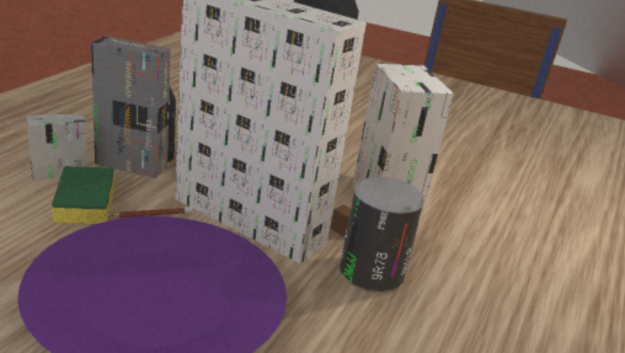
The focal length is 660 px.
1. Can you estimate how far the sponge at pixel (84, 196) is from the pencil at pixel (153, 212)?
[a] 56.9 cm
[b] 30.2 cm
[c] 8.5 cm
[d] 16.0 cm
c
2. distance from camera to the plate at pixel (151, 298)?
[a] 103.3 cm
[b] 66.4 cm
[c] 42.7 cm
b
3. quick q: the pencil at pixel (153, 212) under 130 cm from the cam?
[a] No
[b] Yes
b
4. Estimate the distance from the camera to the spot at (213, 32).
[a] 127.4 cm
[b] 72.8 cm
b
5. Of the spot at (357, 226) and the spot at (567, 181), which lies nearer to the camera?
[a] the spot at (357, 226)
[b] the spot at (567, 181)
a
